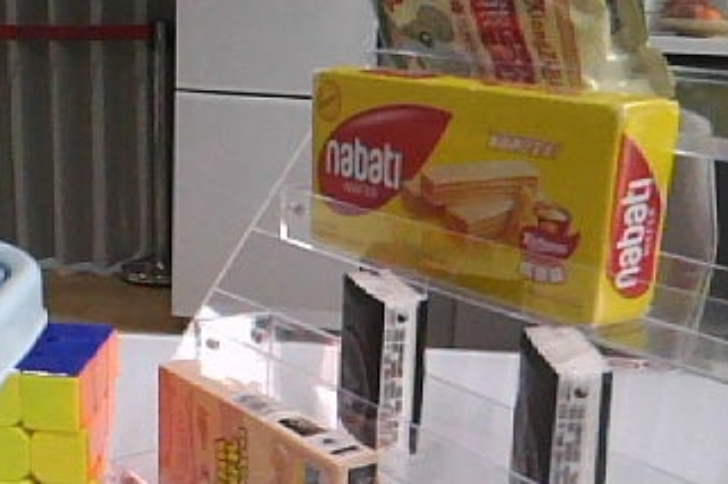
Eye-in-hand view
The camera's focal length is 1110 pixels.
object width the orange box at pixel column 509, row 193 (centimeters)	8.7
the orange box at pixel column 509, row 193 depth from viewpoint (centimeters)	47.9
